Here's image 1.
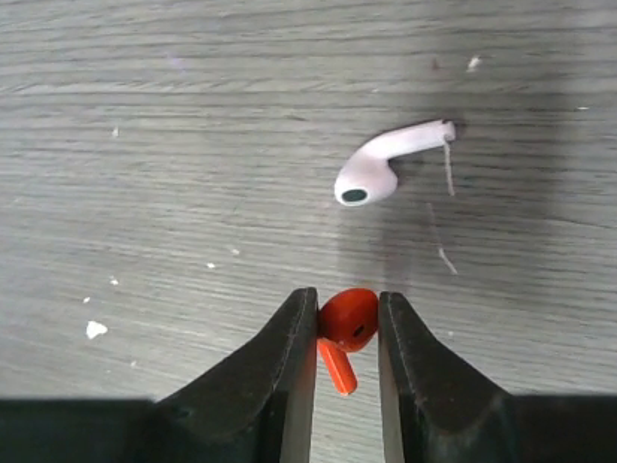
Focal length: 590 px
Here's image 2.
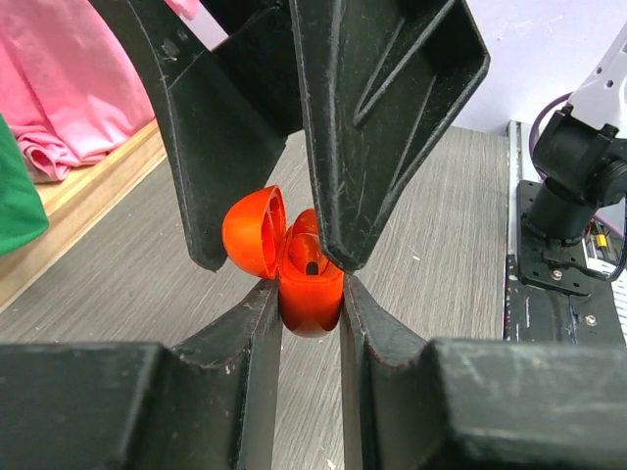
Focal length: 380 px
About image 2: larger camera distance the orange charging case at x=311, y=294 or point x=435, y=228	point x=435, y=228
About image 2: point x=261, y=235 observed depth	110 mm
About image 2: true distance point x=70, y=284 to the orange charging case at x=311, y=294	367 mm
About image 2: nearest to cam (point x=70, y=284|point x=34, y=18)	point x=70, y=284
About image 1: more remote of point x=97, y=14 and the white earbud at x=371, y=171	point x=97, y=14
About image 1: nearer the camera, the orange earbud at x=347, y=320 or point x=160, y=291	the orange earbud at x=347, y=320
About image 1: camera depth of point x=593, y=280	138 mm
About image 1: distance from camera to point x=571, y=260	139 mm
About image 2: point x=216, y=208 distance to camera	148 mm
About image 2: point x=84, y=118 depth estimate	533 mm
